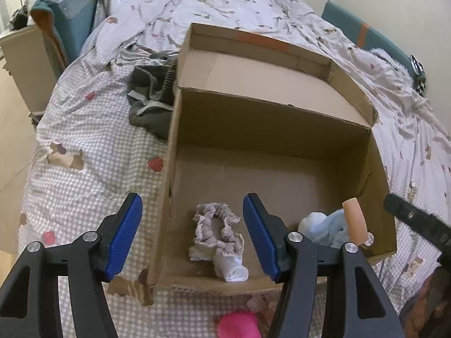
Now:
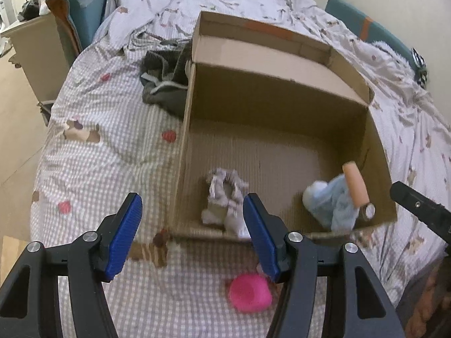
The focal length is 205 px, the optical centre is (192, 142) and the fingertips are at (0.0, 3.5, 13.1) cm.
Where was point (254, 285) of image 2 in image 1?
[243, 327]
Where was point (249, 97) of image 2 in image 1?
[241, 123]
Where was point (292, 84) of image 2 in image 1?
[288, 108]
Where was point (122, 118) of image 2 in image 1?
[107, 142]
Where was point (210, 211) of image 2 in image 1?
[198, 249]
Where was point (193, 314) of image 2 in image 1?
out of view
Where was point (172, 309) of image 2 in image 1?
out of view
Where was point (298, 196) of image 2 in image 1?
[293, 227]
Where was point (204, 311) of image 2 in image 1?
out of view
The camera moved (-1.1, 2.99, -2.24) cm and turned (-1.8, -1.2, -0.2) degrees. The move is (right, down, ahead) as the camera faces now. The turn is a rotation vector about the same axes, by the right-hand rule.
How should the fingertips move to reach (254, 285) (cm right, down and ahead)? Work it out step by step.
Match in image 1: (243, 327)
Lens distortion: too large to triangulate
Depth ≈ 16.2 cm
Right of the camera ≈ 6.2 cm
Down from the camera ≈ 14.3 cm
Offset = (right, down, depth) - fingertips = (6.2, 14.3, 16.2) - (0.0, 3.5, 13.1) = (6.2, 10.8, 3.1) cm
Between the fingers? no
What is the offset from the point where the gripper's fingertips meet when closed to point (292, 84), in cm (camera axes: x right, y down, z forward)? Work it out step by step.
Match in image 1: (288, 108)
Lens distortion: too large to triangulate
Depth ≈ 23.1 cm
Right of the camera ≈ 12.6 cm
Down from the camera ≈ -7.4 cm
Offset = (right, down, depth) - fingertips = (12.6, -7.4, 23.1) - (0.0, 3.5, 13.1) = (12.6, -10.9, 10.0) cm
Between the fingers? no
